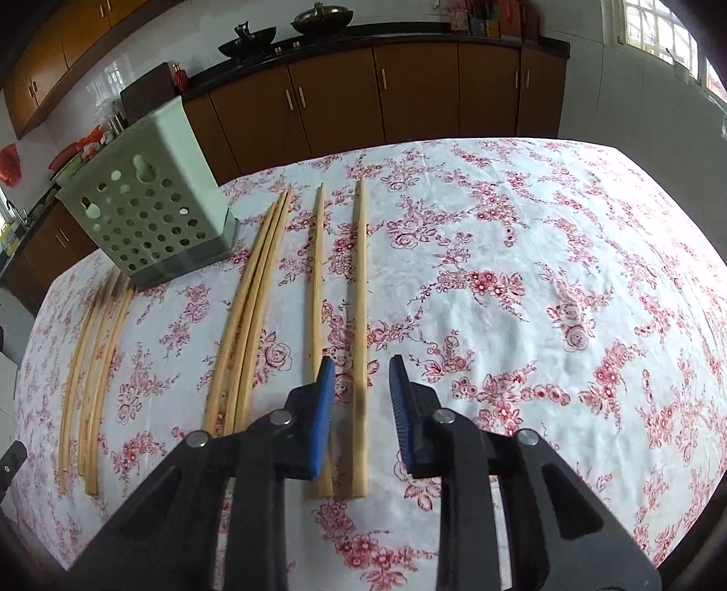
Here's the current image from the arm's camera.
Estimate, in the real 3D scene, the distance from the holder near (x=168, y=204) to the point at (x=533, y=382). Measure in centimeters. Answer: ~27.5 cm.
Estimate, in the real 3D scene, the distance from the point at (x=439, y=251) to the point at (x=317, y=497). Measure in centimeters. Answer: ~17.5 cm.
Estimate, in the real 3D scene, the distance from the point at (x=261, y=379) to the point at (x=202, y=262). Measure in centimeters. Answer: ~13.5 cm.
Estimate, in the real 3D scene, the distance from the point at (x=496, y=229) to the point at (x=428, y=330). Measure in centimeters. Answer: ~11.1 cm.
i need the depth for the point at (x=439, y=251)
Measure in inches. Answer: ~7.7 in.
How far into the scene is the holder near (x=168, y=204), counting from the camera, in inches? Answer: ~6.7 in.
